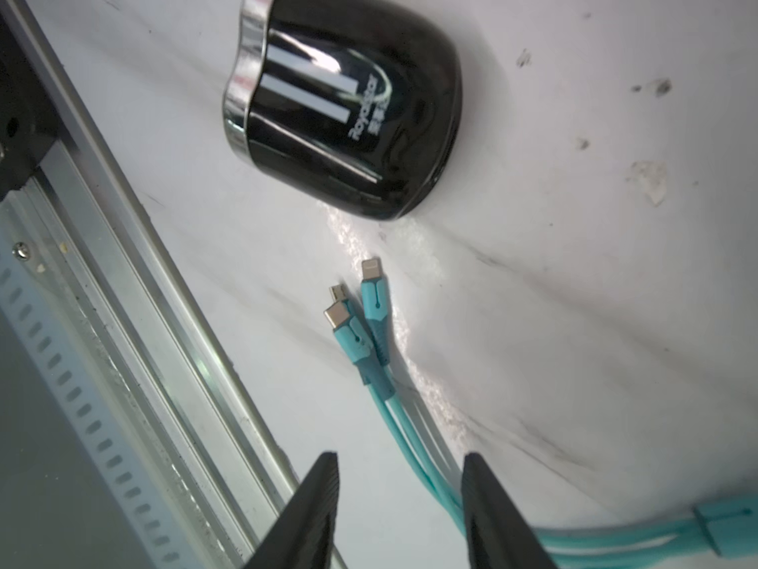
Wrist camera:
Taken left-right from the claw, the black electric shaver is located 16 millimeters to the left.
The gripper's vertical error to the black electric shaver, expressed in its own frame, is 88 millimeters up.
